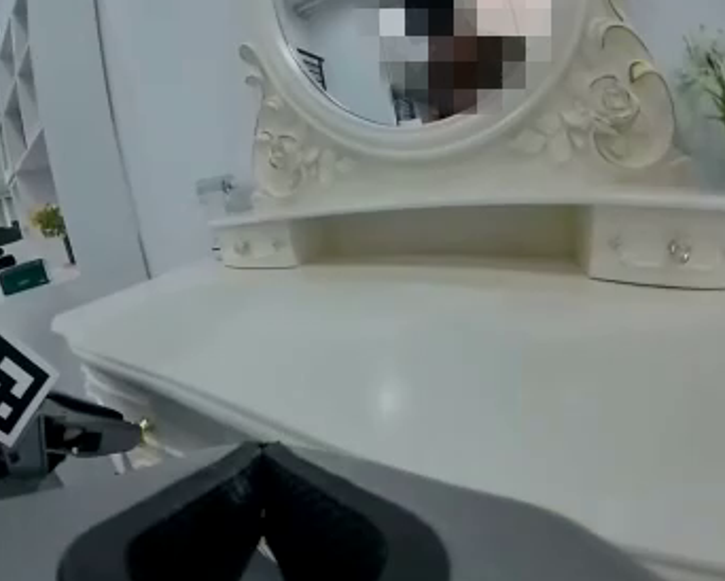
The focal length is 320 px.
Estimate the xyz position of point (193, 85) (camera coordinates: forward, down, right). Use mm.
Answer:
(603, -494, -368)

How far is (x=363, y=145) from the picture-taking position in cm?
48.3

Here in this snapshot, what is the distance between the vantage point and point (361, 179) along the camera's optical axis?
20.11 inches

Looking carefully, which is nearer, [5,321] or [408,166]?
[408,166]

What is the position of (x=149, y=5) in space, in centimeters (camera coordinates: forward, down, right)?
(55.9, -79.7, -51.3)

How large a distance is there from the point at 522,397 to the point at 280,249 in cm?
39.7

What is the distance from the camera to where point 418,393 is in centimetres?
19.1

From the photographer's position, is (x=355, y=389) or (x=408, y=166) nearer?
(x=355, y=389)

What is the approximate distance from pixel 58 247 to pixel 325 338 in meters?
1.398

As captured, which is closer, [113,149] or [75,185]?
[75,185]

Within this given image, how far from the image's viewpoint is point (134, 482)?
0.204 feet

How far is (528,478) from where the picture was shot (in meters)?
0.127

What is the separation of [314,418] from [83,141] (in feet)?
3.724

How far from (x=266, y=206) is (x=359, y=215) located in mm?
216

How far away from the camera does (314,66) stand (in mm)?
492

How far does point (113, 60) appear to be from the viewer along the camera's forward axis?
693mm

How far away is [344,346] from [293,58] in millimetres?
514

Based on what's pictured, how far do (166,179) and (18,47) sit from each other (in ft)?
3.024

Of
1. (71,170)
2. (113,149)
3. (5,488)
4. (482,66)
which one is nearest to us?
(5,488)

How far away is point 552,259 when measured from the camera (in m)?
0.415

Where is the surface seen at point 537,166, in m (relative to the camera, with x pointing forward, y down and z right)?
(0.407, -0.157, 0.235)

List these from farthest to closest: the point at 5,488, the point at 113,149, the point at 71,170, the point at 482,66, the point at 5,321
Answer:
the point at 113,149 → the point at 71,170 → the point at 5,321 → the point at 482,66 → the point at 5,488

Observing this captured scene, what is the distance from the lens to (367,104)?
1.592ft
